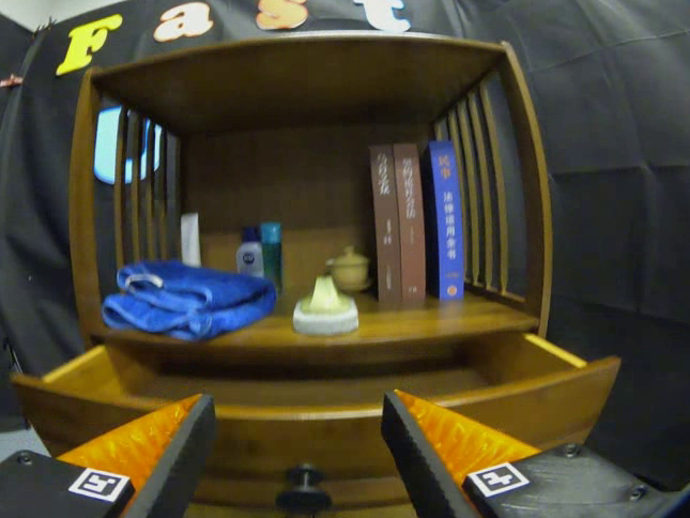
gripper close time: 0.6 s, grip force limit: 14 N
Of the spot at <39, 361> and the folded blue towel near <189, 299>, which is a longer way from the camera? Answer in JSON.
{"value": "spot at <39, 361>"}
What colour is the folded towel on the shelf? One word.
Blue
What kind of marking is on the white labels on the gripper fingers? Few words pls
Black-and-white square fiducial-style pattern
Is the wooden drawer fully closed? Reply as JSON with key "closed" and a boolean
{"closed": false}
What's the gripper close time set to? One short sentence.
The gripper close time is 0.6 s.
Give the 3D distance separating the folded blue towel near <189, 299> and the small lidded pot near <349, 268>. In centimeters, please. Answer in JSON.
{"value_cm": 30}
